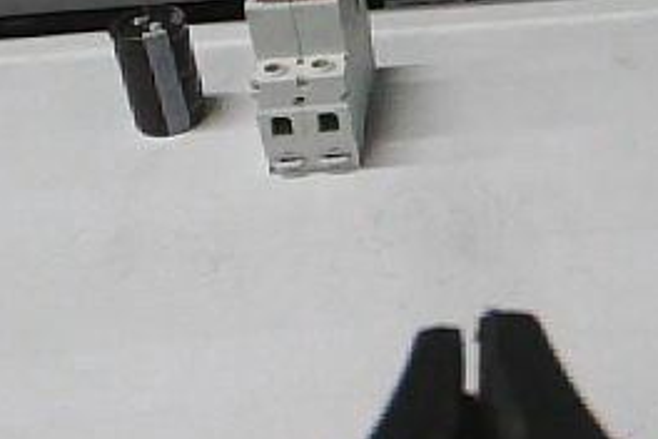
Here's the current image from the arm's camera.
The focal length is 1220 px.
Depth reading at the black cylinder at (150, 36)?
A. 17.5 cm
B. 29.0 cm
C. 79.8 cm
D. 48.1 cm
D
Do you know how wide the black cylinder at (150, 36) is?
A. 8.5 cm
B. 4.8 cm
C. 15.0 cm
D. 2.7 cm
D
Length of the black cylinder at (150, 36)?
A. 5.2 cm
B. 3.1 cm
A
